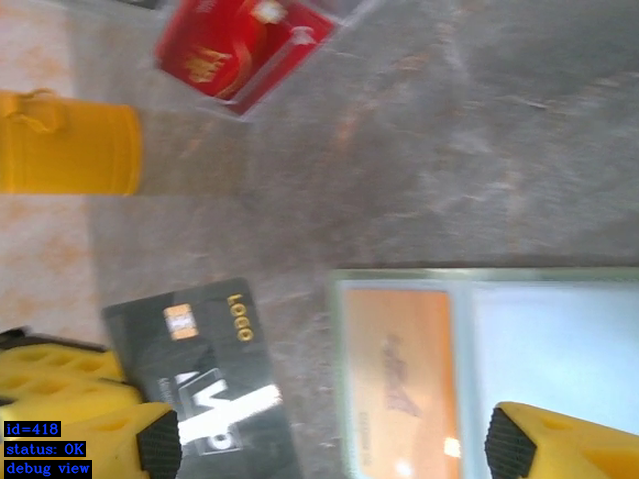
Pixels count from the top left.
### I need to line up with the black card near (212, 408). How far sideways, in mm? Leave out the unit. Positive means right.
-40

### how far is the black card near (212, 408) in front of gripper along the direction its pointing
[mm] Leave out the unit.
38

